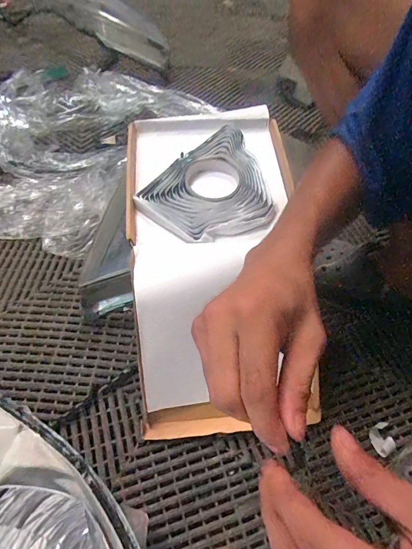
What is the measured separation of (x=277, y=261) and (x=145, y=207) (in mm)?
290

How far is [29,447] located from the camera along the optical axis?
345mm

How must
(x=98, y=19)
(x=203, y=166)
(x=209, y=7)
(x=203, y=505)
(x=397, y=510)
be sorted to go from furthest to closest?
(x=209, y=7), (x=98, y=19), (x=203, y=166), (x=203, y=505), (x=397, y=510)

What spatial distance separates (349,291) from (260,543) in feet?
1.17

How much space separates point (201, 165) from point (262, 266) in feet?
1.06

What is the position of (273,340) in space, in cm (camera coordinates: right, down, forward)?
(3.8, 3.7, 20.6)

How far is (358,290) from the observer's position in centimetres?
56.0

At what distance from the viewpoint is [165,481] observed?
0.44 meters

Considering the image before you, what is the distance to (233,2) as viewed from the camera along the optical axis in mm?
1117

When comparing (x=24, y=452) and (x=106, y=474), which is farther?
(x=106, y=474)

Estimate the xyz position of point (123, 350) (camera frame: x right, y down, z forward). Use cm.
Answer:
(-11.8, 10.9, 52.4)

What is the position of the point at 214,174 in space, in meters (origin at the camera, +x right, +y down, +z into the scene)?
(0.013, -0.151, 0.559)

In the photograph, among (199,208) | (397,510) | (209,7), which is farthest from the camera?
(209,7)

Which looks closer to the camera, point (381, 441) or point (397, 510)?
point (397, 510)

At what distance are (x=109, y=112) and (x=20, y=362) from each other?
607 mm

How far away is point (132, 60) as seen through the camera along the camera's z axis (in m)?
0.92

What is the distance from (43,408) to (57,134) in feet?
1.99

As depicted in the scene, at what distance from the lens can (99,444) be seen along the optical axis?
0.46m

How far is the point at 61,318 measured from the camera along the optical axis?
55.2 cm

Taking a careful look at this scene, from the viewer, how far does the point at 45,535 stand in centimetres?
34.4

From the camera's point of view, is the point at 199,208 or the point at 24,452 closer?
the point at 24,452

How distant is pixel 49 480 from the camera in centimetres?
33.9

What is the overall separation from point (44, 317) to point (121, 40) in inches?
27.69
